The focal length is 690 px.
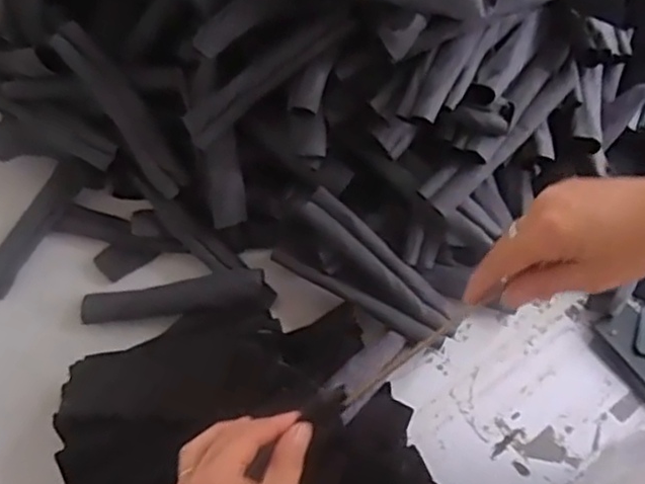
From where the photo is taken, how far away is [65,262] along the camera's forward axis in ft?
2.389

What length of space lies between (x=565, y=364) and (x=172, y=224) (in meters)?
0.419

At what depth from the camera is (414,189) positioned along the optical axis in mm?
666

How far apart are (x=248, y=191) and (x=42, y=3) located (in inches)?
11.03

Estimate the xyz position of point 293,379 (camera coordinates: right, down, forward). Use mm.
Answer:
(-24, 113, 565)

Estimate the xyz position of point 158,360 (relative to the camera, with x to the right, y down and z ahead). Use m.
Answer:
(-0.146, 0.106, 0.613)

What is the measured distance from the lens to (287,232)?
2.246 feet

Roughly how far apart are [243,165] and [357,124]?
12.4cm

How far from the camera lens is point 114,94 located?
692 mm

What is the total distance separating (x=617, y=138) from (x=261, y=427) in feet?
1.652

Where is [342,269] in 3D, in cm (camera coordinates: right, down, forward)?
(2.0, 2.7, 66.9)

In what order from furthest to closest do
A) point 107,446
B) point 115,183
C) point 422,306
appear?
point 115,183 → point 422,306 → point 107,446

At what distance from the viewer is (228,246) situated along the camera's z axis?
717 millimetres

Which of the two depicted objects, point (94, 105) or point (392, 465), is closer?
point (392, 465)

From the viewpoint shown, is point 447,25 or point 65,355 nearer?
point 447,25

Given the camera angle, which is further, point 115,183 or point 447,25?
point 115,183

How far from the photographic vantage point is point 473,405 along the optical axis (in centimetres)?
66.5

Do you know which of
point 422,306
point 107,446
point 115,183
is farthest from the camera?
point 115,183

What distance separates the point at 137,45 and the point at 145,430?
1.228ft

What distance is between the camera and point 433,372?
67.9cm

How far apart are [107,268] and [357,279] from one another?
0.871ft

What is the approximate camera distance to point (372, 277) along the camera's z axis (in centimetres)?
66.2

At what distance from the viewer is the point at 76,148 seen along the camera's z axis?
0.708 metres
